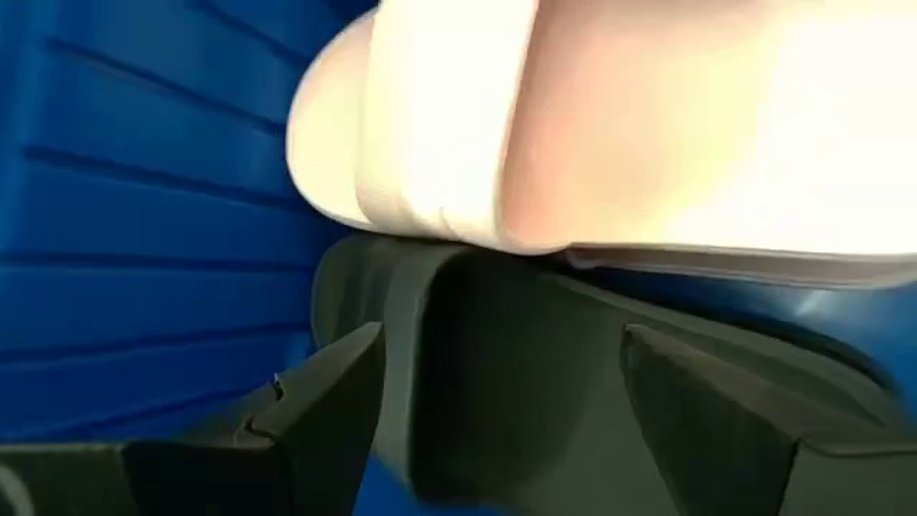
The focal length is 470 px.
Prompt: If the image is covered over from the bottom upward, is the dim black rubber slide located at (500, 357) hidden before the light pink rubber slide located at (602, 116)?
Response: yes

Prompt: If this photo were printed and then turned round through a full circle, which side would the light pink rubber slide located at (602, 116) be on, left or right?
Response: right

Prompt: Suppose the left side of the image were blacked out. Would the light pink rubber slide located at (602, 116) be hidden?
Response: no

